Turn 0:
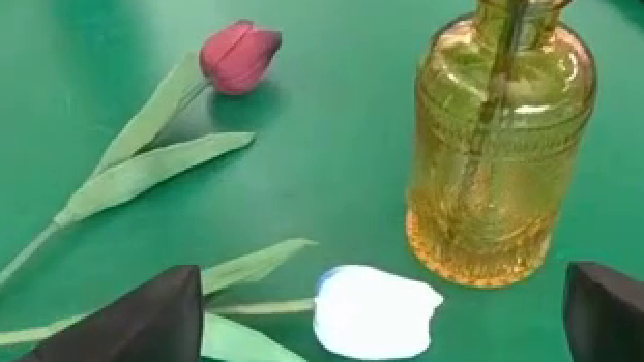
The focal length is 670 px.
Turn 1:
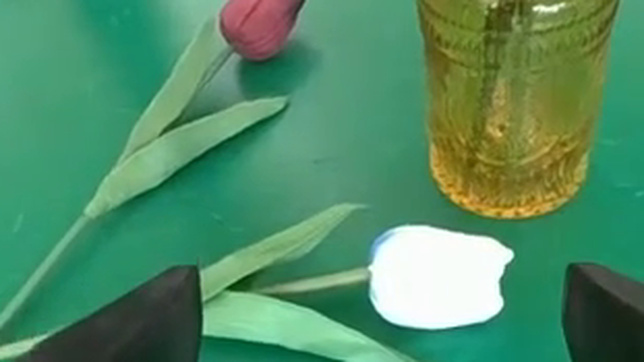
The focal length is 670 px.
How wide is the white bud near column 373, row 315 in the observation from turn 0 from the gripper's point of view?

That'd be about 4.6 cm.

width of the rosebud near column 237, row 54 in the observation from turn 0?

That'd be about 3.6 cm.

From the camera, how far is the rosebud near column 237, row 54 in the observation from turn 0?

Maybe 36.1 cm.

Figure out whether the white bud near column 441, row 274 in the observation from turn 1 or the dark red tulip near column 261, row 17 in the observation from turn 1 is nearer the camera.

That's the white bud.

